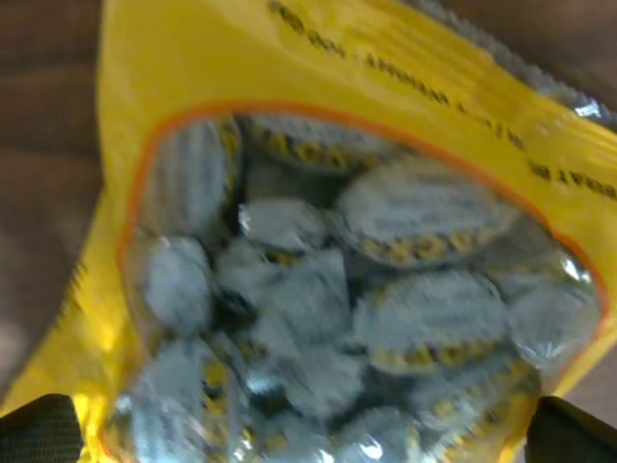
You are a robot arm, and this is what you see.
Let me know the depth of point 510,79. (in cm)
Point 510,79 lies at roughly 8.4 cm from the camera.
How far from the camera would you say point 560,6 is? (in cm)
The depth at point 560,6 is 9.2 cm.
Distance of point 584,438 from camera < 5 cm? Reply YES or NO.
NO
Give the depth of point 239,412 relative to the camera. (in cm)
Point 239,412 lies at roughly 8.4 cm from the camera.
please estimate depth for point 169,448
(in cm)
The range from the camera to point 169,448 is 8.4 cm.
